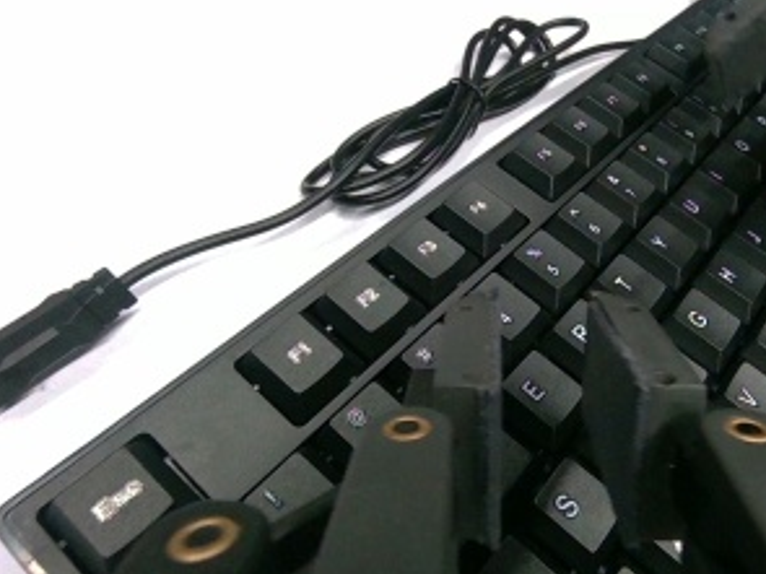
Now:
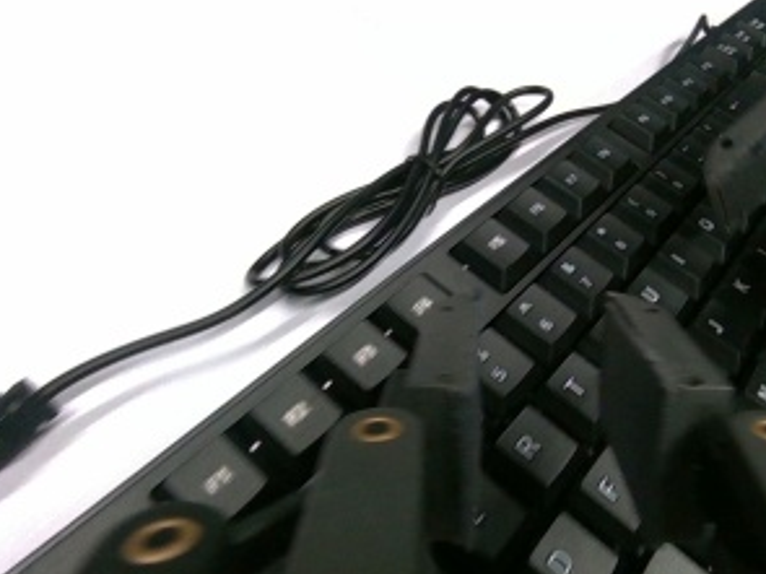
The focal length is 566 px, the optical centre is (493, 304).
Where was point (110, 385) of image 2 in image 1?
[179, 281]
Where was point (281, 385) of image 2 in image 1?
[350, 272]
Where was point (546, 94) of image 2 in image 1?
[581, 26]
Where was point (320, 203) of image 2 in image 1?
[368, 122]
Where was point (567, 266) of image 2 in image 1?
[611, 177]
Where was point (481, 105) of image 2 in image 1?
[516, 35]
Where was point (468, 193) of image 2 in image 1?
[505, 119]
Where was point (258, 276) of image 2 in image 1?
[312, 185]
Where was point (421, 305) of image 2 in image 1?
[476, 205]
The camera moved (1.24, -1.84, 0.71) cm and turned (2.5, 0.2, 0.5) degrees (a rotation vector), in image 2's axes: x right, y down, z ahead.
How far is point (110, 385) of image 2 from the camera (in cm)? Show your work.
Match in image 1: (179, 281)
Lens distortion: small
Without the rotation = (179, 281) rotated by (-2.5, -0.2, -0.5) degrees = (177, 308)
Shift in y = 308 - 385 = -77 px
Pixels from centre = 308 - 304 = 4 px
Depth = (focal length · move down - pixels from centre · move ahead) / shift = (566 · (-1.84) - 4 · 0.71) / (-77) = (-1041.44 - 2.84) / (-77) = -1044.28 / (-77) = 13.6 cm
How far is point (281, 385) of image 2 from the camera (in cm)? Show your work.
Match in image 1: (350, 272)
Lens distortion: small
Without the rotation = (350, 272) rotated by (-2.5, -0.2, -0.5) degrees = (348, 298)
Shift in y = 298 - 385 = -87 px
Pixels from centre = 298 - 304 = -6 px
Depth = (focal length · move down - pixels from centre · move ahead) / shift = (566 · (-1.84) - (-6) · 0.71) / (-87) = (-1041.44 - (-4.26)) / (-87) = -1037.18 / (-87) = 11.9 cm
